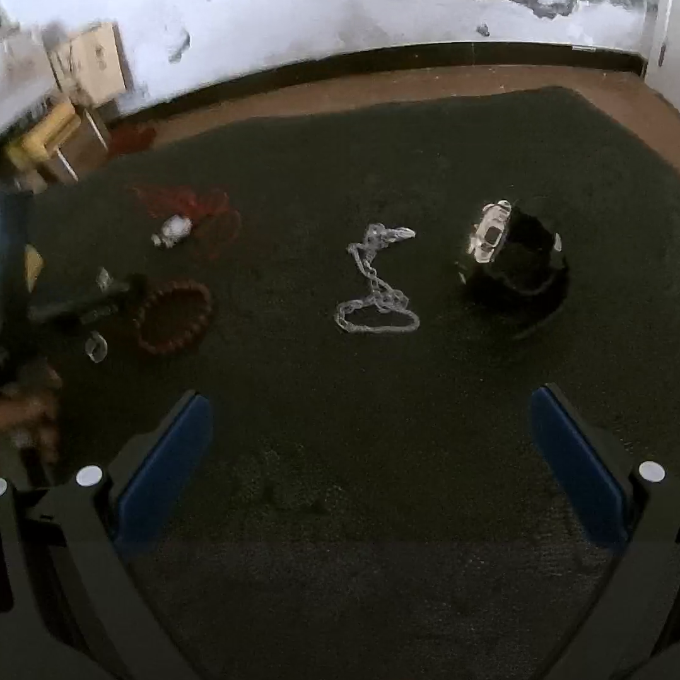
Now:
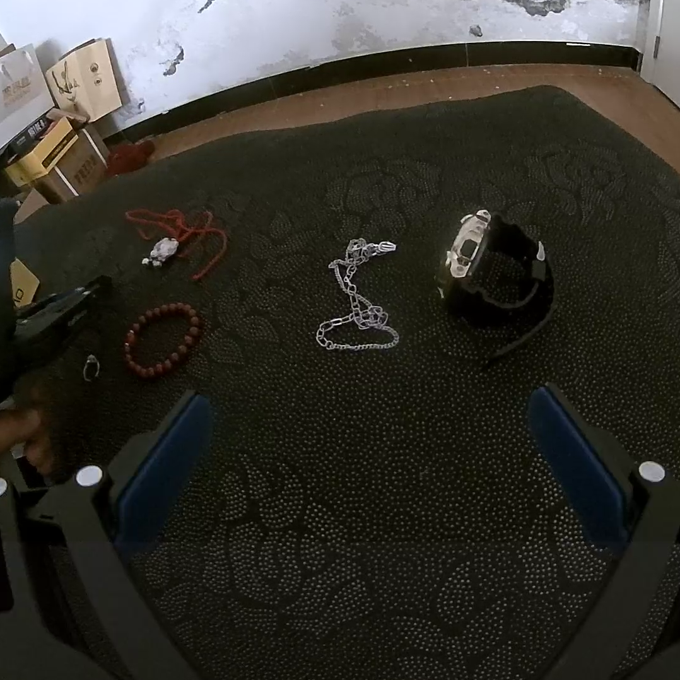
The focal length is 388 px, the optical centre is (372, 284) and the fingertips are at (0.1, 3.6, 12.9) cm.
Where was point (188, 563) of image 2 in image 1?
[200, 546]
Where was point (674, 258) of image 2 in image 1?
out of view
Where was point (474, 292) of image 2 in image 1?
[497, 277]
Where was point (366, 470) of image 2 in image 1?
[383, 451]
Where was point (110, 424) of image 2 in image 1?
[117, 404]
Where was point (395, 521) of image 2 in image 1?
[412, 504]
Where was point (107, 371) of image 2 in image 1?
[116, 351]
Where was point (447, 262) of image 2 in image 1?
[471, 248]
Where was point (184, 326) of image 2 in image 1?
[197, 306]
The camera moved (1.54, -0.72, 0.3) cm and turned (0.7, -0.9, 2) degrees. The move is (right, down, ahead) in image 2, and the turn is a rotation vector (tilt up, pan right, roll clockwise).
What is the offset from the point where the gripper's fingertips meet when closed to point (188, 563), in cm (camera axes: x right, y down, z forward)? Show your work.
Match in image 1: (200, 546)
Lens distortion: too large to triangulate
Estimated depth ≈ 15.7 cm
Right of the camera ≈ -10.3 cm
Down from the camera ≈ 15.7 cm
Offset = (right, down, depth) - fingertips = (-10.3, 15.7, 15.7) - (0.1, 3.6, 12.9) = (-10.4, 12.1, 2.8) cm
Is that point where the fingertips would close? no
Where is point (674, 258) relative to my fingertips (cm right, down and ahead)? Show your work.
Match in image 1: out of view, so can't triangulate
Estimated depth ≈ 21.6 cm
Right of the camera ≈ 21.7 cm
Down from the camera ≈ -1.9 cm
Offset = (right, down, depth) - fingertips = (21.7, -1.9, 21.6) - (0.1, 3.6, 12.9) = (21.6, -5.5, 8.7) cm
Is that point where the fingertips would close? no
